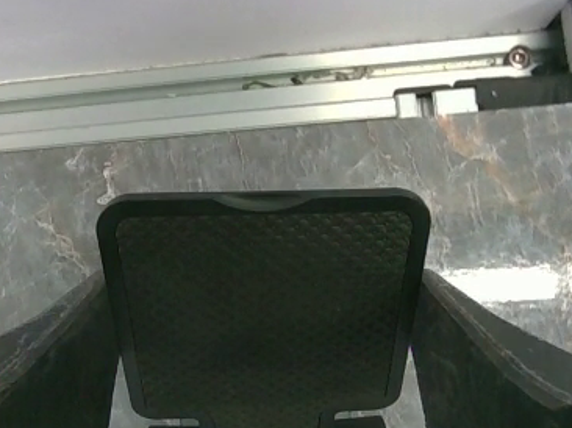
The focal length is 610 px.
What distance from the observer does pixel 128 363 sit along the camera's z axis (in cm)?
14.5

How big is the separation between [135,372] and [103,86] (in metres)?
0.23

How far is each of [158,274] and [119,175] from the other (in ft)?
0.58

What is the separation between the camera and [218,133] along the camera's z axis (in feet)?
0.97

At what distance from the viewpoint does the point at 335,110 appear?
30.7cm

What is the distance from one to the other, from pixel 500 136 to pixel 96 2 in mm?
194

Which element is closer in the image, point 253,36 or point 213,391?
point 213,391

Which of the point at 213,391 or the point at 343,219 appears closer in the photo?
the point at 343,219

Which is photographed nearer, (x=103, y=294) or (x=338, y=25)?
(x=103, y=294)

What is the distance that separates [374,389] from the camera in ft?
0.50

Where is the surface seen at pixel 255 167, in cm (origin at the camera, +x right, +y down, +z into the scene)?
(-1.5, -2.2, 29.1)

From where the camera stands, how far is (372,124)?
11.40 inches

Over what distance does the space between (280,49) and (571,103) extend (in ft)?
0.50

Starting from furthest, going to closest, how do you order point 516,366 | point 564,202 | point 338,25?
1. point 338,25
2. point 564,202
3. point 516,366

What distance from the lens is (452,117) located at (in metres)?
0.29

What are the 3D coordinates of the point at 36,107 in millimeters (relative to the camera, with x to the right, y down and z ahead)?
(-138, -59, 334)

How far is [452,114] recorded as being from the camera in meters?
0.29

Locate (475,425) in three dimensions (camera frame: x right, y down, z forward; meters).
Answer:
(0.032, 0.035, 0.102)

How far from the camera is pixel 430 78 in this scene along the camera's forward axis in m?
0.33

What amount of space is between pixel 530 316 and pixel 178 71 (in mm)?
222

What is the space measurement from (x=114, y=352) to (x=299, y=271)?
0.05 m

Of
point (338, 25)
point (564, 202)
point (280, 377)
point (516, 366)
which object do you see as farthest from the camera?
point (338, 25)

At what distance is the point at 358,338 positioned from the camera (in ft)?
0.47
